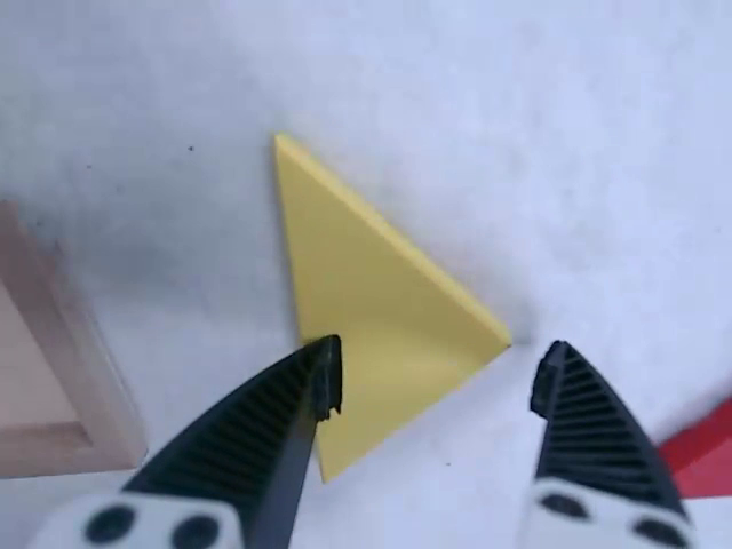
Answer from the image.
**Depth-wise, how much farther is pixel (370, 498) than pixel (445, 106)?**
5.5 cm

**Distance, the yellow triangle at (366, 310) to pixel (687, 280)?**
6.8 cm

**From this vantage point, how far off is the yellow triangle at (366, 310)?**
11.4 cm

**I want to know how far pixel (658, 216) is from the camera.**
10.2 cm

**what is distance of pixel (710, 29) to the camera**
8.6 cm

**Distance of pixel (370, 498) relative to pixel (710, 29)?**
13.5 cm

**Please compute the straight-line distance between pixel (445, 106) and pixel (658, 216).**
4.8 cm

**Estimate the distance between the camera and pixel (479, 52).**
8.9 cm

